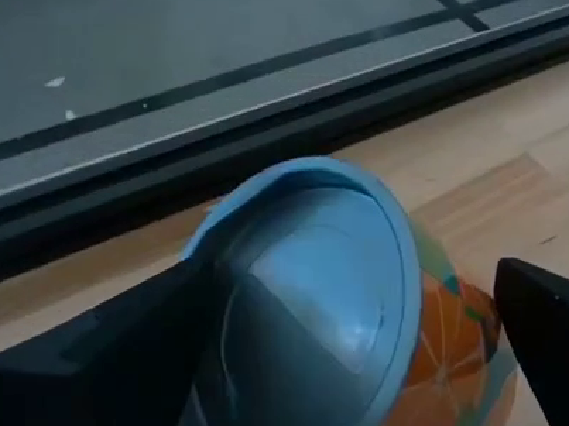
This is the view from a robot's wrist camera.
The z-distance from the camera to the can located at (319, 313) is 0.091m.
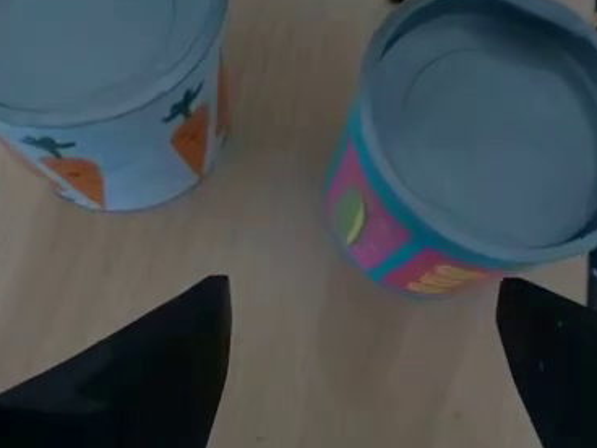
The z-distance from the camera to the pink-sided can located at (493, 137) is 0.117m.
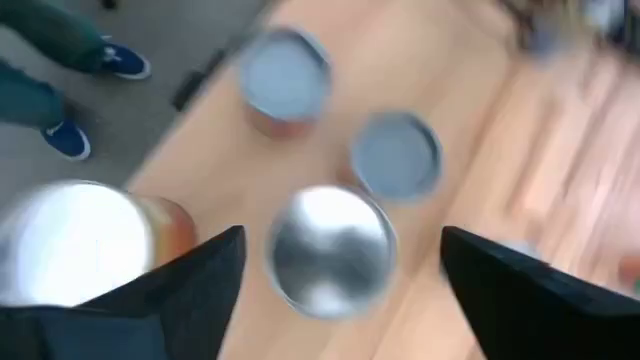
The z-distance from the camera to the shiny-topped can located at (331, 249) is 0.169m.
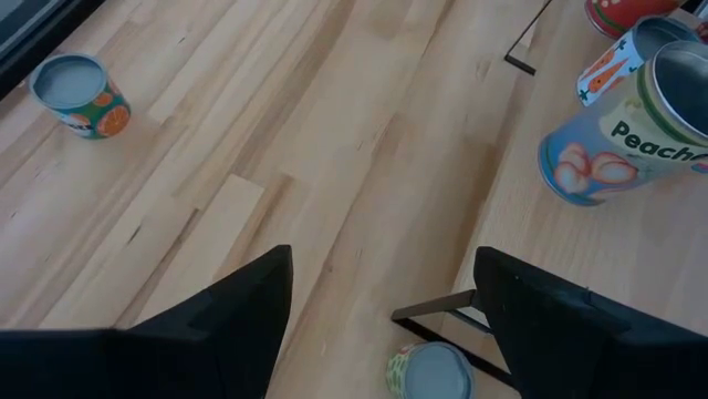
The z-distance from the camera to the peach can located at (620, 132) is 0.212m.
